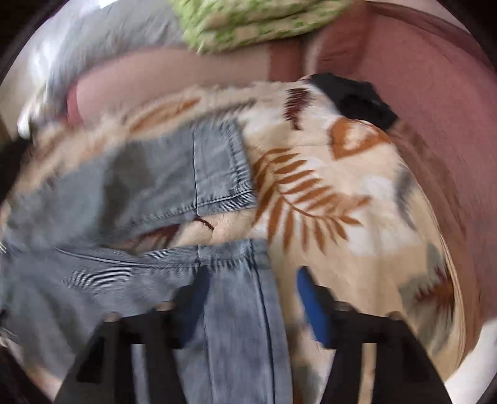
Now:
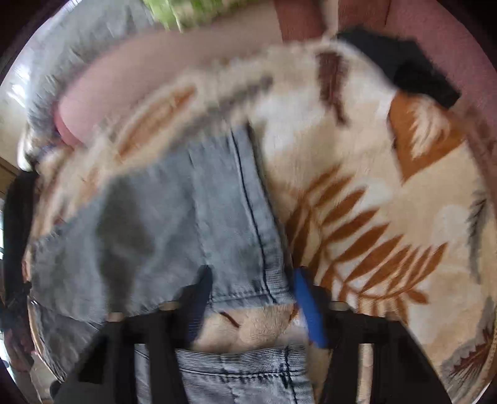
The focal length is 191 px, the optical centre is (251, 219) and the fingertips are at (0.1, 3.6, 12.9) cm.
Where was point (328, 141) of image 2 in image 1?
[284, 135]
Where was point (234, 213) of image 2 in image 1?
[221, 159]
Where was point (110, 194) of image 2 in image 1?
[123, 149]
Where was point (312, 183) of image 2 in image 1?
[272, 151]
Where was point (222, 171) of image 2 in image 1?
[216, 141]
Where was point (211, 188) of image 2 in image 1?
[206, 149]
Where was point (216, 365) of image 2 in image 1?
[191, 254]
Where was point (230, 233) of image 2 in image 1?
[216, 168]
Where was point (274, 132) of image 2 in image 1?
[252, 126]
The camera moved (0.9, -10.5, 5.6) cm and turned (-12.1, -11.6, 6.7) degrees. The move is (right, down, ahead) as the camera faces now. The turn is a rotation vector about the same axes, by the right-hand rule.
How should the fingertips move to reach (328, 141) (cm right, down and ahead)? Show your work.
Match in image 1: (284, 135)
Lens distortion: large, but it has little effect on this depth
Corrected for the turn = (284, 135) rotated by (12.1, 11.6, -6.7) degrees = (319, 67)
Parallax in y = 67 - 141 = -74 px
Pixels from centre = 67 - 219 = -152 px
Depth = (focal length · move down - pixels from centre · move ahead) / parallax = (191 · (-10.5) - (-152) · 5.6) / (-74) = (-2005.5 - (-851.2)) / (-74) = -1154.3 / (-74) = 15.6 cm
Right of the camera ≈ 7.1 cm
Down from the camera ≈ -7.2 cm
Offset = (right, down, depth) - fingertips = (7.1, -7.2, 15.6) - (0.1, 3.6, 12.9) = (7.0, -10.8, 2.7) cm
Between the fingers? no
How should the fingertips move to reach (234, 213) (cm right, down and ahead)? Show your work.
Match in image 1: (221, 159)
Lens distortion: small
Corrected for the turn = (221, 159) rotated by (12.1, 11.6, -6.7) degrees = (249, 114)
Parallax in y = 114 - 213 = -99 px
Pixels from centre = 114 - 219 = -105 px
Depth = (focal length · move down - pixels from centre · move ahead) / parallax = (191 · (-10.5) - (-105) · 5.6) / (-99) = (-2005.5 - (-588)) / (-99) = -1417.5 / (-99) = 14.3 cm
Right of the camera = (x - centre x) · depth / focal length = (234 - 251) · 14.3 / 191 = -1.3 cm
Down from the camera = (y - centre y) · depth / focal length = (213 - 219) · 14.3 / 191 = -0.4 cm
Offset = (right, down, depth) - fingertips = (-1.3, -0.4, 14.3) - (0.1, 3.6, 12.9) = (-1.4, -4.0, 1.4) cm
Between the fingers? no
